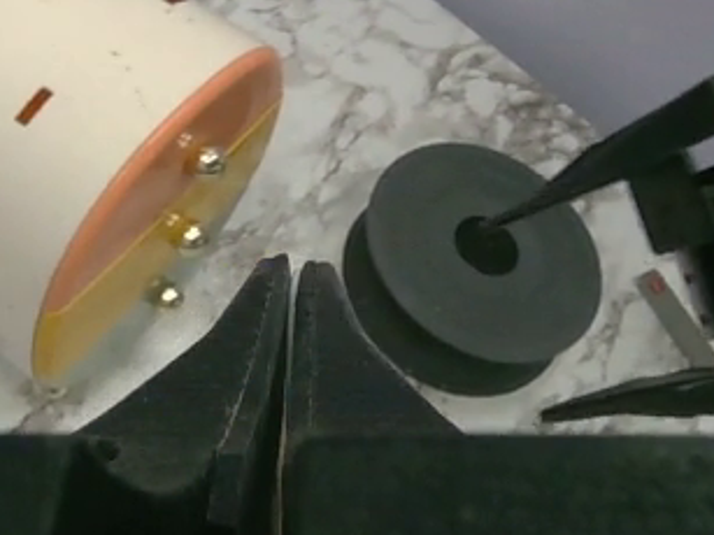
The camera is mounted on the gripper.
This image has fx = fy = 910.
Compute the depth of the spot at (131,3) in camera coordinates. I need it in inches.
about 19.2 inches
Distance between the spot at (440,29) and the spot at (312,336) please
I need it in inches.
about 34.7 inches
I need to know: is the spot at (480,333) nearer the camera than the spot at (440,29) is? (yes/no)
yes
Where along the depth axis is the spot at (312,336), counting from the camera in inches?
about 4.3 inches
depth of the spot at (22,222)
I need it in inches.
about 17.5 inches
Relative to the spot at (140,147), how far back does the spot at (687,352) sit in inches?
about 14.6 inches
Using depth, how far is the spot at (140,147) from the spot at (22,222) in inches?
about 2.7 inches
